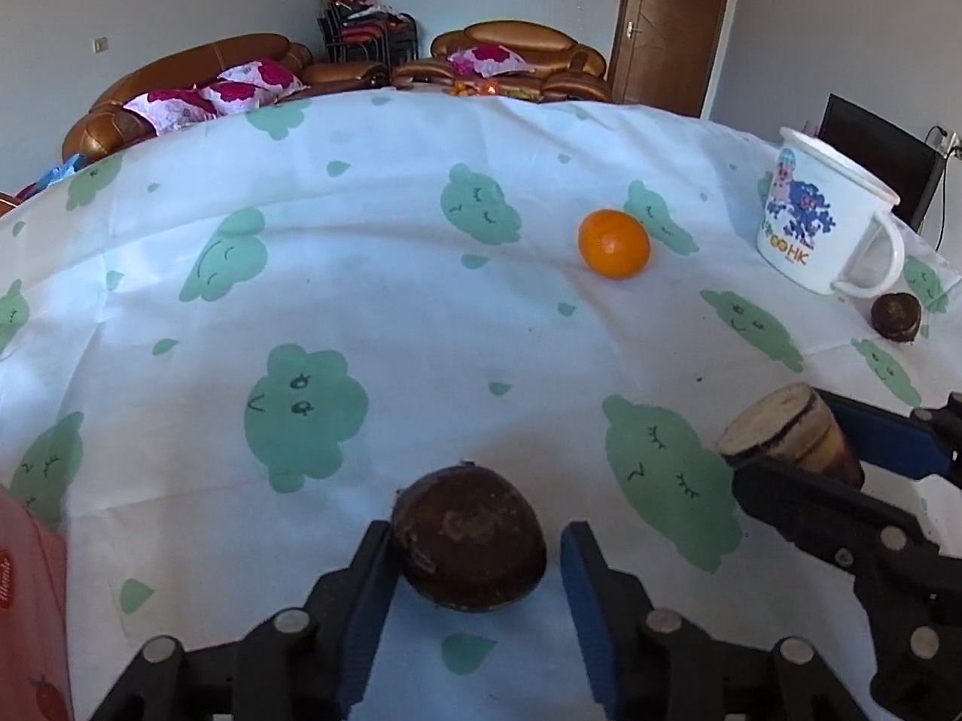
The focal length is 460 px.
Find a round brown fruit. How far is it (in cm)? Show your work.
Position in the image: (466, 533)
Opposite edges: (440, 470), (495, 608)
Apparent span = √((495 − 440)² + (608 − 470)²) = 149 px
Actual span ≈ 3.6 cm
Distance from the camera = focal length × actual span / apparent span = 460 × 3.6 / 149 = 11.1 cm
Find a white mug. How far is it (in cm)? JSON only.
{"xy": [826, 204], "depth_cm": 20.6}
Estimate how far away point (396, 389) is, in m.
0.162
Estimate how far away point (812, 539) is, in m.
0.086
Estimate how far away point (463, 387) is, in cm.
16.4
